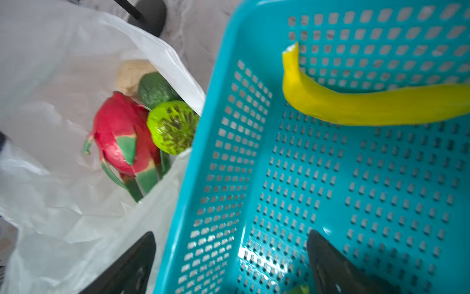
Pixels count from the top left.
Question: Would the yellow banana at pixel (412,105) need a longer hook than the red dragon fruit at pixel (121,135) to pull it in to the camera?
Answer: No

Question: Which side of the red dragon fruit at pixel (121,135) needs a block so the yellow banana at pixel (412,105) can't slide sideways into it, left or right, from the camera's view?
Answer: Right

Question: A gripper starting at the camera moves straight at a fixed speed. Which of the red dragon fruit at pixel (121,135) or the yellow banana at pixel (412,105) takes more time to reach?
Answer: The red dragon fruit

Question: To slide the yellow banana at pixel (412,105) toward the red dragon fruit at pixel (121,135), which way do I push it, right or left, from the camera's view?
Answer: Left

